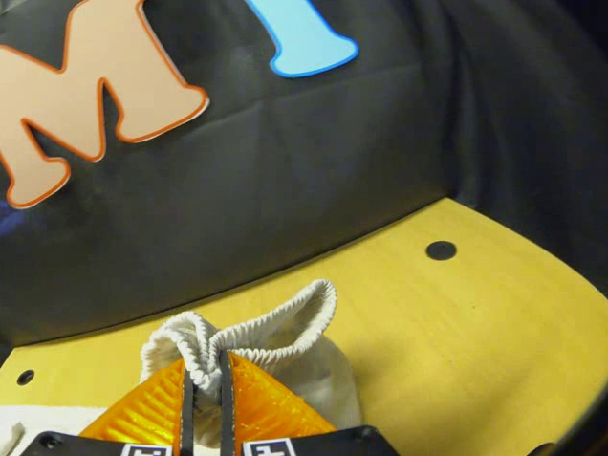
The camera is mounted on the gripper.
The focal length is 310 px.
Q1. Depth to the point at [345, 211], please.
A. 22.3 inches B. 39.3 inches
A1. A

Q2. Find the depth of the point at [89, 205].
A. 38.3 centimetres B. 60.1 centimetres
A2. A

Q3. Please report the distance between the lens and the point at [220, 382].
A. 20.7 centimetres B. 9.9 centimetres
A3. B

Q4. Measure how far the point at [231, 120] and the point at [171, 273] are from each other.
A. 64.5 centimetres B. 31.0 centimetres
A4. B

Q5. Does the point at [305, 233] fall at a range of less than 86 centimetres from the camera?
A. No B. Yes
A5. B

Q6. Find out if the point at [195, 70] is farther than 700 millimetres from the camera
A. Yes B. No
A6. B

